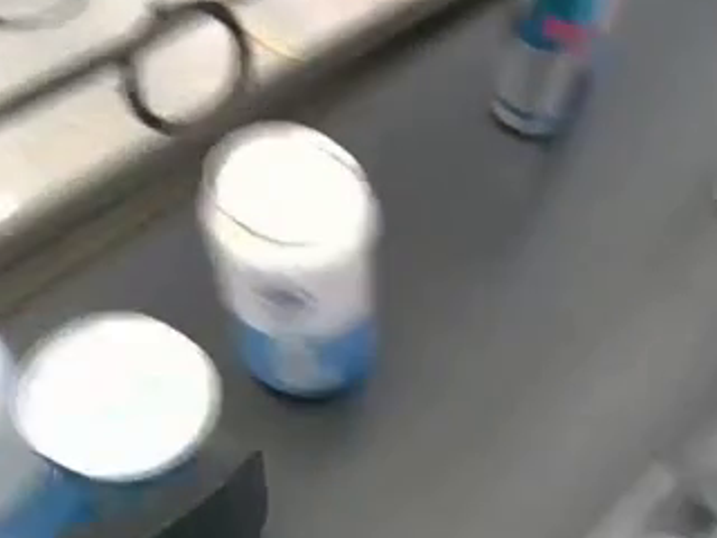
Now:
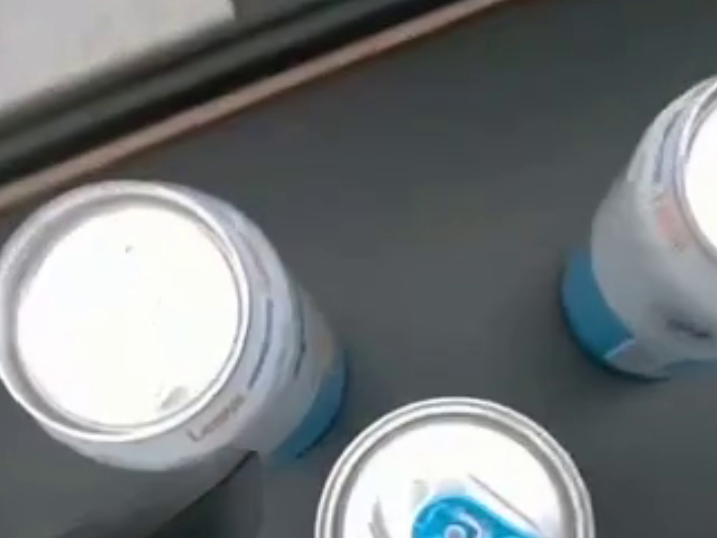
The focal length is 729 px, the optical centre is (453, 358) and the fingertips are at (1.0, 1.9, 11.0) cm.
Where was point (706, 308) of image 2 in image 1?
[285, 272]
